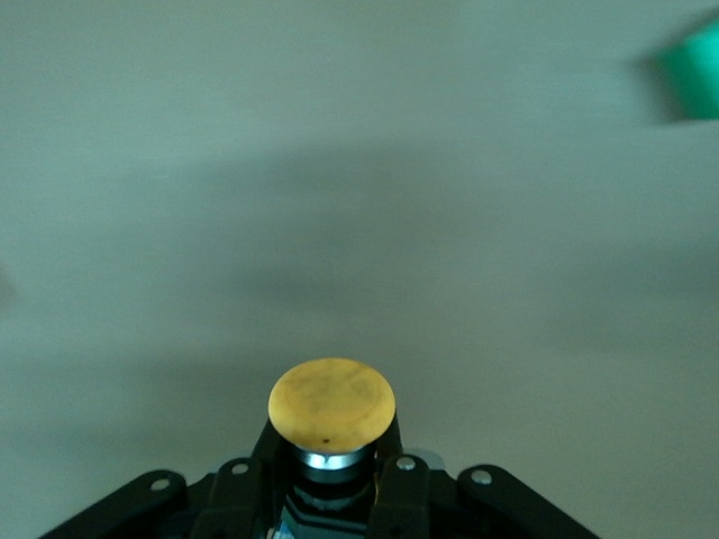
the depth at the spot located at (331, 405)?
Measured from the camera, the spot located at (331, 405) is 13.2 centimetres away.
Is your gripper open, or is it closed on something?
It is closed around an object.
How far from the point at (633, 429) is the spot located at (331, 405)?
Taking depth into account, the spot located at (331, 405) and the point at (633, 429) are 32.5 centimetres apart.
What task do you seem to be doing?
Picking up or moving an object
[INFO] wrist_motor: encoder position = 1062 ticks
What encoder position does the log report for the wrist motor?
1062 ticks
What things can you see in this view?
I can see black gripper fingers, a round yellow-topped object with a shiny metallic band, and part of a green object on a plain pale surface.
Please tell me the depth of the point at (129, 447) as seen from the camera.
The point at (129, 447) appears at a camera distance of 41.5 centimetres.
